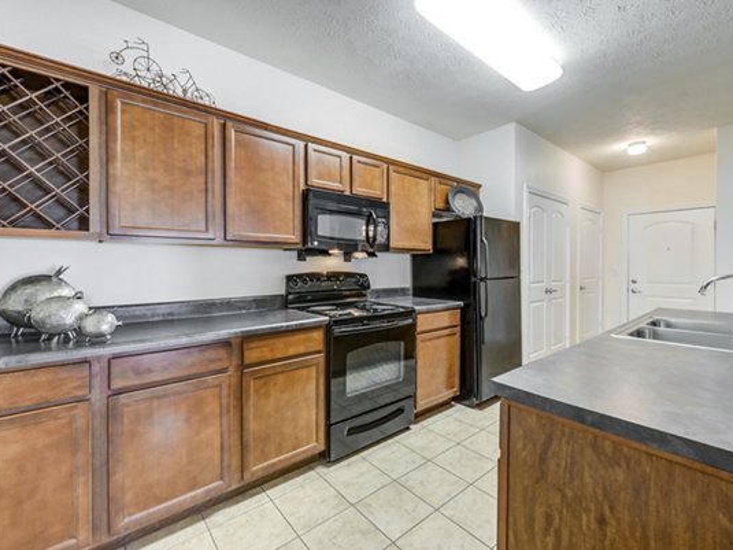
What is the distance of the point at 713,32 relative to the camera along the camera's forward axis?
203 centimetres

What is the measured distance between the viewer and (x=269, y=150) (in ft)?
6.94

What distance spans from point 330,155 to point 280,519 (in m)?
2.18

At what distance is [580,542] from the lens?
2.69 feet

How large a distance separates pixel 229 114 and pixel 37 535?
2.07 m

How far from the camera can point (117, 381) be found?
4.74ft

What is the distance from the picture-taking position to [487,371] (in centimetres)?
291

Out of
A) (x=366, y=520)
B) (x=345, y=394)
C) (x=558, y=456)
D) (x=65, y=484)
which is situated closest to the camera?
(x=558, y=456)

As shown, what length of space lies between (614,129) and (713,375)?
11.4 ft

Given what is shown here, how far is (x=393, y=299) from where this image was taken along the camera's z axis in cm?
317

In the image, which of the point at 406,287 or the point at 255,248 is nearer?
the point at 255,248

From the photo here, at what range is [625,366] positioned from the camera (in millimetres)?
1097

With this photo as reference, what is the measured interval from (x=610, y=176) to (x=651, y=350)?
4.94 m

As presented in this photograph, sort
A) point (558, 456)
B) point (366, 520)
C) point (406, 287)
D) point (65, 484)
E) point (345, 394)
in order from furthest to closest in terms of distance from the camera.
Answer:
1. point (406, 287)
2. point (345, 394)
3. point (366, 520)
4. point (65, 484)
5. point (558, 456)

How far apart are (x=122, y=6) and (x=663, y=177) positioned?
6.08 metres

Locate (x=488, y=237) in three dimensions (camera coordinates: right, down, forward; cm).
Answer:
(105, -32, 289)

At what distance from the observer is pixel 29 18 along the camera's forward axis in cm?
172

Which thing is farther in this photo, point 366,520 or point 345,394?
point 345,394

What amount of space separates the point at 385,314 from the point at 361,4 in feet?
5.97

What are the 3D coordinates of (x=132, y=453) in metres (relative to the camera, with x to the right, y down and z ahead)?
(-1.01, 0.77, 1.49)

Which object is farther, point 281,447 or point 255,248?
point 255,248

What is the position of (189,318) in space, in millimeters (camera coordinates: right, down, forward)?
(-1067, 265, 2077)

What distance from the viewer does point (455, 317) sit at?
2893 millimetres
